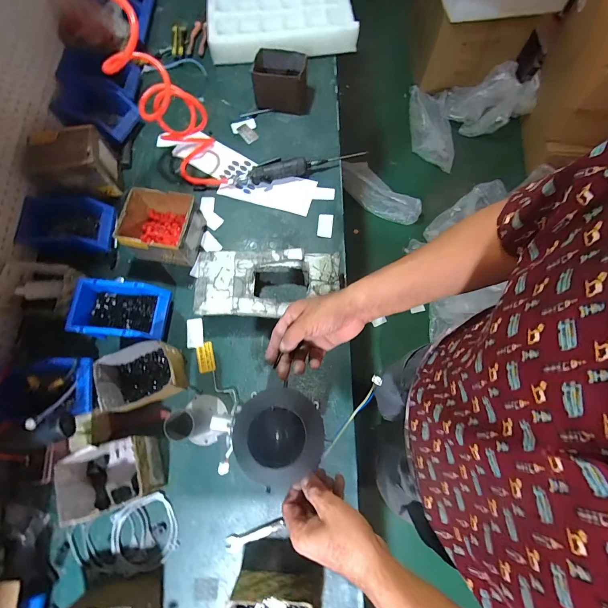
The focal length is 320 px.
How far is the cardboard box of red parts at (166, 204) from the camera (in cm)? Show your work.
Endpoints: (118, 218), (203, 233)
True size ≈ 20.0 cm
Apparent size = √((203 - 118)² + (233 - 218)²) = 86 px
Distance from the camera = focal length · true size / apparent size = 320 · 20.0 / 86 = 74.4 cm
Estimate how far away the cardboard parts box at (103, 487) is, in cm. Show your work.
Endpoints: (54, 494), (164, 462)
True size ≈ 21.6 cm
Apparent size = √((164 - 54)² + (494 - 462)²) = 115 px
Distance from the camera = focal length · true size / apparent size = 320 · 21.6 / 115 = 60.1 cm
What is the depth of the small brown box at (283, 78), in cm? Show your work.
Endpoints: (279, 49), (279, 112)
True size ≈ 17.3 cm
Apparent size = 112 - 49 = 63 px
Distance from the camera = focal length · true size / apparent size = 320 · 17.3 / 63 = 87.9 cm
